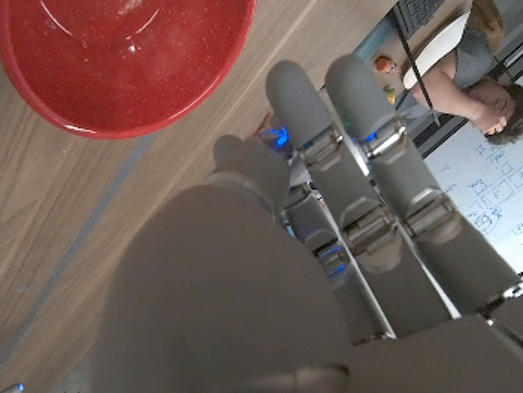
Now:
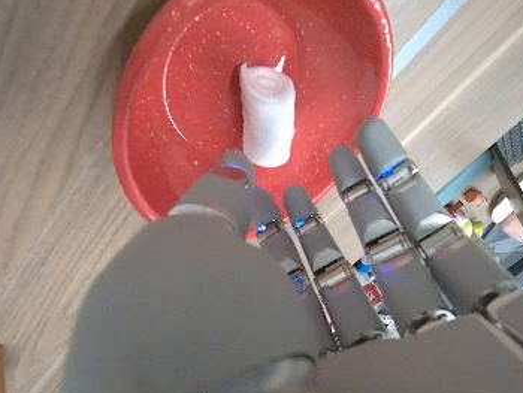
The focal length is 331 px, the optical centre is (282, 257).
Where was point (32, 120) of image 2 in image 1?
out of view
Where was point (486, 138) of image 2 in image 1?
[379, 8]
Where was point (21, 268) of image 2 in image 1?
out of view
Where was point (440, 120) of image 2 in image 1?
out of view
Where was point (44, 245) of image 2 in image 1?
out of view
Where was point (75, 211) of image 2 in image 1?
out of view
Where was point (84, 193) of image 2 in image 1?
out of view
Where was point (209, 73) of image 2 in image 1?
out of view
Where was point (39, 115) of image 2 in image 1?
out of view
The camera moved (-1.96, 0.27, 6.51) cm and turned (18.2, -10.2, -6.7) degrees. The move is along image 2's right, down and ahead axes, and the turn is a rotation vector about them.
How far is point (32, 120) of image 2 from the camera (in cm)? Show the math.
Same point in image 1: out of view, so can't triangulate
Depth by eye ≈ 17.3 cm
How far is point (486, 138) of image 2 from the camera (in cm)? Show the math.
Same point in image 1: (379, 8)
Lens distortion: small, but non-square pixels can throw off triangulation
Depth by eye ≈ 43.8 cm
